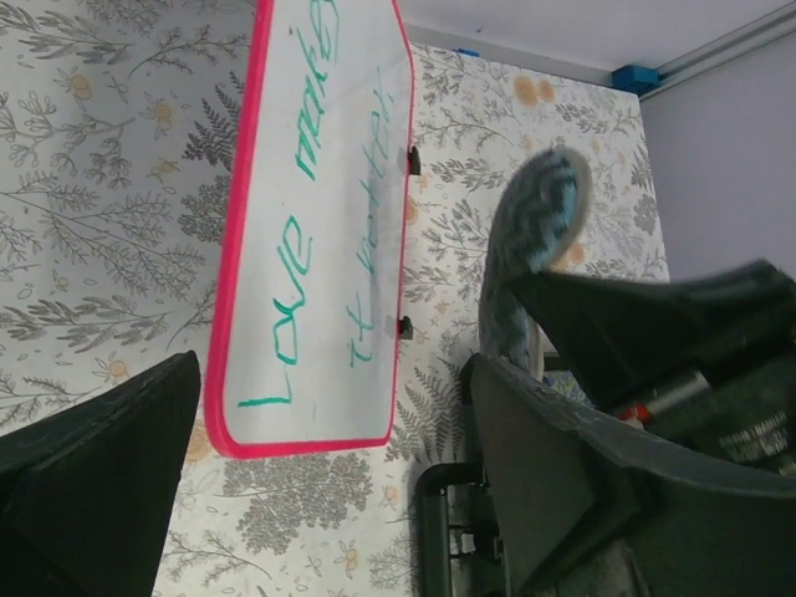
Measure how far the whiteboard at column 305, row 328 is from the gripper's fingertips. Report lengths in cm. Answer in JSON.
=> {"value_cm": 11.4}
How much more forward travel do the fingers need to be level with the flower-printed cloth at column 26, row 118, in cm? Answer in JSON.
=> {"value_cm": 23.9}
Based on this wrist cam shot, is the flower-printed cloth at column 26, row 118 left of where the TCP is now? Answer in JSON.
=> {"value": true}
